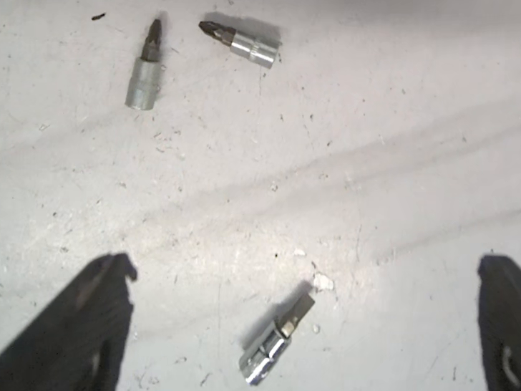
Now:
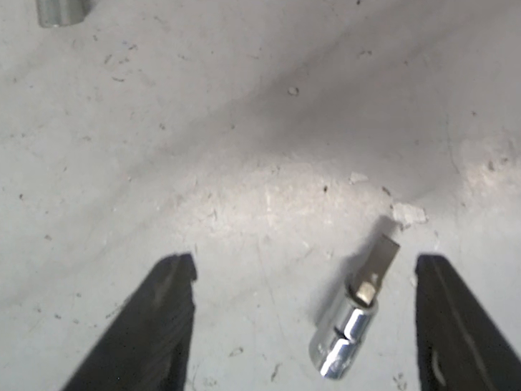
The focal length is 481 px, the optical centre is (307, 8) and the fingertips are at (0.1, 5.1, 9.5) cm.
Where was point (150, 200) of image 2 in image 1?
[154, 238]
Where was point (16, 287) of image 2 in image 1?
[22, 283]
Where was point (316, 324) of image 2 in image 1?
[244, 348]
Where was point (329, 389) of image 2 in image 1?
out of view
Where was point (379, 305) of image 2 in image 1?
[292, 339]
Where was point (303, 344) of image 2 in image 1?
[232, 360]
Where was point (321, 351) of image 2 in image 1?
[250, 364]
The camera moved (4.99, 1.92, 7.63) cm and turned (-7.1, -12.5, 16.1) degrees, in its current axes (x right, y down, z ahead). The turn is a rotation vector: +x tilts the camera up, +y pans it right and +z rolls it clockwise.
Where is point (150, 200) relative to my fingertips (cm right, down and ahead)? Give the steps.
Same point in image 1: (154, 238)
Lens distortion: small
Corrected for the turn = (154, 238) rotated by (7.1, 12.5, -16.1) degrees = (323, 180)
Parallax in x = 323 - 150 = 173 px
Pixels from centre = 323 - 307 = 16 px
Depth = (focal length * move right - pixels from centre * move ahead) / parallax = (481 * 4.99 - 16 * 7.63) / 173 = (2400.19 - 122.08) / 173 = 2278.11 / 173 = 13.2 cm
Right of the camera ≈ -4.3 cm
Down from the camera ≈ 4.9 cm
From the fingertips = (right, down, depth) - fingertips = (-4.3, 4.9, 13.2) - (0.1, 5.1, 9.5) = (-4.4, -0.2, 3.7) cm
Between the fingers? no
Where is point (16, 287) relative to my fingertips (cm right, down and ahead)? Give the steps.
Same point in image 1: (22, 283)
Lens distortion: small
Corrected for the turn = (22, 283) rotated by (7.1, 12.5, -16.1) degrees = (226, 236)
Parallax in x = 226 - 16 = 210 px
Pixels from centre = 226 - 307 = -81 px
Depth = (focal length * move right - pixels from centre * move ahead) / parallax = (481 * 4.99 - (-81) * 7.63) / 210 = (2400.19 - (-618.03)) / 210 = 3018.22 / 210 = 14.4 cm
Right of the camera ≈ -8.7 cm
Down from the camera ≈ 7.8 cm
From the fingertips = (right, down, depth) - fingertips = (-8.7, 7.8, 14.4) - (0.1, 5.1, 9.5) = (-8.8, 2.7, 4.9) cm
Between the fingers? no
